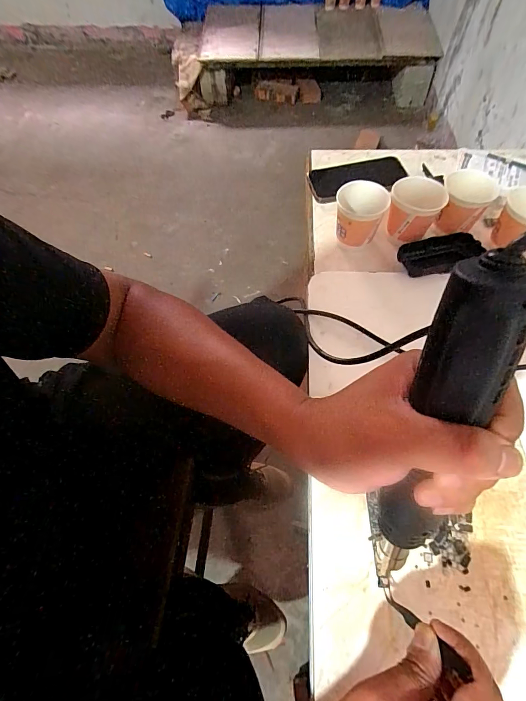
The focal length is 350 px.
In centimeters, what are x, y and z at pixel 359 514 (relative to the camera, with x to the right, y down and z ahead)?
(8.9, 15.2, 32.5)

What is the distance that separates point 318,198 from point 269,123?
174.6 centimetres

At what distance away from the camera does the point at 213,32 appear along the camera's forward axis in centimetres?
180.4

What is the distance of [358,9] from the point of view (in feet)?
6.93

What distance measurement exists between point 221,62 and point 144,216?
0.92 metres

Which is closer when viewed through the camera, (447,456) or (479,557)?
(447,456)

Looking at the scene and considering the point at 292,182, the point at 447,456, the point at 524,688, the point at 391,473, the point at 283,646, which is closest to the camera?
the point at 447,456

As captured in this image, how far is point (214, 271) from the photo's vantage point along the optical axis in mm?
1393

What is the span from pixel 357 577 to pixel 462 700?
0.12 meters

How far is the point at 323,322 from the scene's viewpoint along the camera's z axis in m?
0.44

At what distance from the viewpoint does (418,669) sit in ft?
0.69

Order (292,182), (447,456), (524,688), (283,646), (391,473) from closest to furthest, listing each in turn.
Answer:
(447,456) → (391,473) → (524,688) → (283,646) → (292,182)

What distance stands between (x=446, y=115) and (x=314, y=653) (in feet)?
6.65

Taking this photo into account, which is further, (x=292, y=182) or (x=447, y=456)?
(x=292, y=182)

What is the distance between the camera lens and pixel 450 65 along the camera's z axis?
1.63 meters

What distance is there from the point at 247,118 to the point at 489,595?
7.534 feet

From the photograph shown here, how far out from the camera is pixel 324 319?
439 mm

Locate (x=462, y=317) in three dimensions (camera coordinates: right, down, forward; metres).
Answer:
(0.080, -0.013, 0.140)

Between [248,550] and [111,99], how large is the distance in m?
2.38

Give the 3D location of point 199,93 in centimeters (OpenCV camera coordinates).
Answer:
(-33.1, -134.5, 183.8)

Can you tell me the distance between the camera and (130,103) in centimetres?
195.9

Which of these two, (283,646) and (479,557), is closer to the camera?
(479,557)

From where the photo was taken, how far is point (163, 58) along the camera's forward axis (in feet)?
7.06
